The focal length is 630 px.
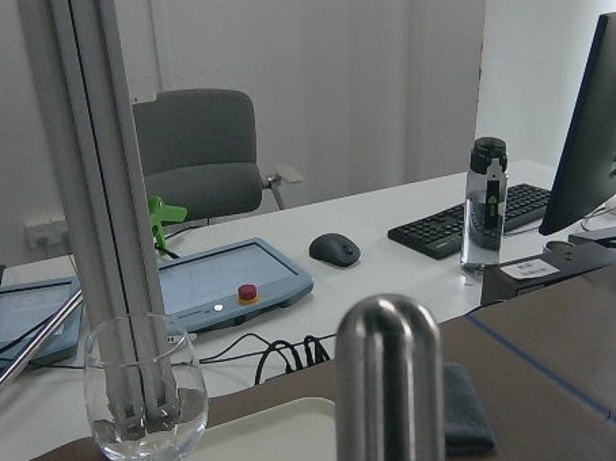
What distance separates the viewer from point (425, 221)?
4.716 ft

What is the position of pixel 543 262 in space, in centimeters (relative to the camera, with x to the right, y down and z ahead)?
(41.2, 5.6, 108.1)

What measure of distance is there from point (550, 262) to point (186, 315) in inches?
24.73

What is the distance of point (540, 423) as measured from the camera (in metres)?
0.61

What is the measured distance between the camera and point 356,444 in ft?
0.34

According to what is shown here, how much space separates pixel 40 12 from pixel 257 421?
1.332 ft

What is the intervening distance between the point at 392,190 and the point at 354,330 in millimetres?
1614

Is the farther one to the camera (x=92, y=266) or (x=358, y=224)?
(x=358, y=224)

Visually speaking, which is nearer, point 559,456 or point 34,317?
point 559,456

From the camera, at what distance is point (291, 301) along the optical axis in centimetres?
110.6

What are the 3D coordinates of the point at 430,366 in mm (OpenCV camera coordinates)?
(21, 23, 104)

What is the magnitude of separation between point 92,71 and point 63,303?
26.07 inches

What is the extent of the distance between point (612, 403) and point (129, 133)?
1.769 feet

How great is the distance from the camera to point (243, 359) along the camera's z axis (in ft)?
3.10

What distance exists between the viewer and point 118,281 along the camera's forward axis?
568mm

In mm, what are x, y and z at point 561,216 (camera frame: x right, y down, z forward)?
(408, -23, 999)

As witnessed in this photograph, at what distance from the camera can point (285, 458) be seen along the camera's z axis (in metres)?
0.58

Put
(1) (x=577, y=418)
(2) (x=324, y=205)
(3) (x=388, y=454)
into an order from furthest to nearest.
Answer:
(2) (x=324, y=205) > (1) (x=577, y=418) > (3) (x=388, y=454)

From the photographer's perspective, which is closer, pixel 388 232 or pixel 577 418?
pixel 577 418

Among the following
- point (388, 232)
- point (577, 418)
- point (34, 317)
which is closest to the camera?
point (577, 418)

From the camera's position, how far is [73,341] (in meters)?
0.96

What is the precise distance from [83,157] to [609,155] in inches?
35.20

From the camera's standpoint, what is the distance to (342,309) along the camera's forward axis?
43.07 inches
